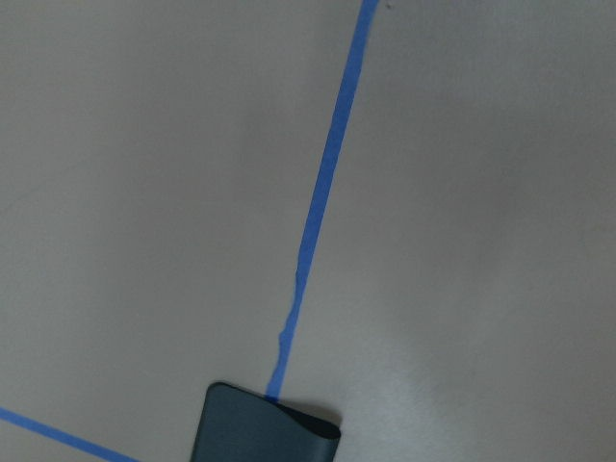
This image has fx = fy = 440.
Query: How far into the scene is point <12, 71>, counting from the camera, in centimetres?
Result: 31.8 centimetres
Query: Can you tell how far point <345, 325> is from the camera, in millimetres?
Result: 297 millimetres
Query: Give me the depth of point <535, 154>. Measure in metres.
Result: 0.258 metres
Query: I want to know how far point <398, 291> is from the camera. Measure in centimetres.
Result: 28.6 centimetres
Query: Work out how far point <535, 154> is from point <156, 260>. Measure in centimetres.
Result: 25.6 centimetres
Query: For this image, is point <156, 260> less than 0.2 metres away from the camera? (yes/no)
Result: No
